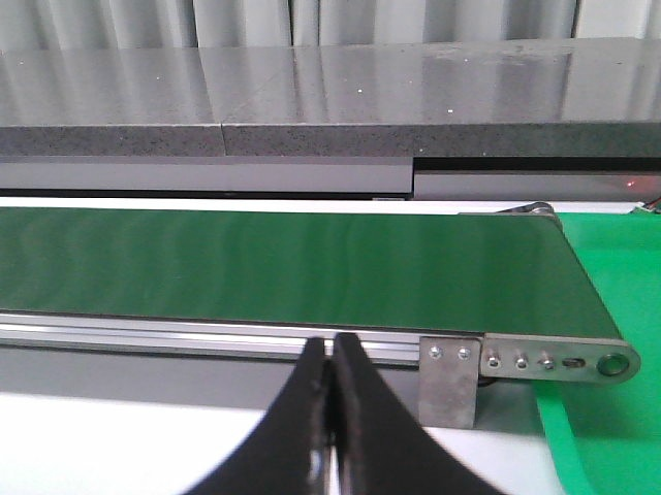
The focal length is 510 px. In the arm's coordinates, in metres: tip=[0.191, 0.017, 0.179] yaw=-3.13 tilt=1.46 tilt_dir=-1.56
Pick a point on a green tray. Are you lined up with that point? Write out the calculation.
Green tray: pixel (602, 428)
Spot straight below the gripper: below the picture
Gap right in the picture ≈ 0.154 m
Gap up in the picture ≈ 0.133 m
Picture right, in the arm's axes = (cos(yaw), sin(yaw)) = (cos(-3.13), sin(-3.13)) = (-1.000, -0.012)
Picture up, in the arm's axes = (-sin(yaw), cos(yaw)) = (0.012, -1.000)
Move = gap right × picture right + gap up × picture up = 0.154 × (-1.000, -0.012) + 0.133 × (0.012, -1.000) = (-0.152, -0.135) m
New position = tip + move = (0.191, 0.017) + (-0.152, -0.135) = (0.039, -0.118) m
Distance to move = √((-0.152)² + (-0.135)²) = 0.203 m
Lined up (within 0.02 m)? 0.203 ≥ 0.02, so no
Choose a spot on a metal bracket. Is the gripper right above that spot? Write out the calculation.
Metal bracket: pixel (448, 358)
Spot straight below the gripper: below the picture
Gap right in the picture ≈ 0.061 m
Gap up in the picture ≈ 0.140 m
Picture right, in the arm's axes = (cos(yaw), sin(yaw)) = (cos(-3.13), sin(-3.13)) = (-1.000, -0.012)
Picture up, in the arm's axes = (-sin(yaw), cos(yaw)) = (0.012, -1.000)
Move = gap right × picture right + gap up × picture up = 0.061 × (-1.000, -0.012) + 0.140 × (0.012, -1.000) = (-0.059, -0.141) m
New position = tip + move = (0.191, 0.017) + (-0.059, -0.141) = (0.132, -0.124) m
Distance to move = √((-0.059)² + (-0.141)²) = 0.153 m
Lined up (within 0.02 m)? 0.153 ≥ 0.02, so no
